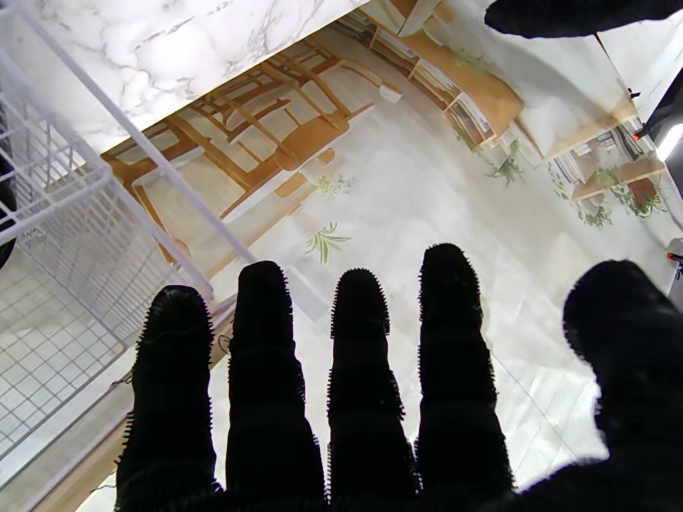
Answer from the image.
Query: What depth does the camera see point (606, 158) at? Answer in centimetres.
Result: About 109.0 cm.
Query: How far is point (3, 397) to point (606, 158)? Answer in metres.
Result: About 1.403 m.
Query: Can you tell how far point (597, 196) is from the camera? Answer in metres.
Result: About 1.045 m.
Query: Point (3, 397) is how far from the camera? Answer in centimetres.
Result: About 48.2 cm.
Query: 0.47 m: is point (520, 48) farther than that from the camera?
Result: Yes.
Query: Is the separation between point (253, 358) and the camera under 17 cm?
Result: Yes.
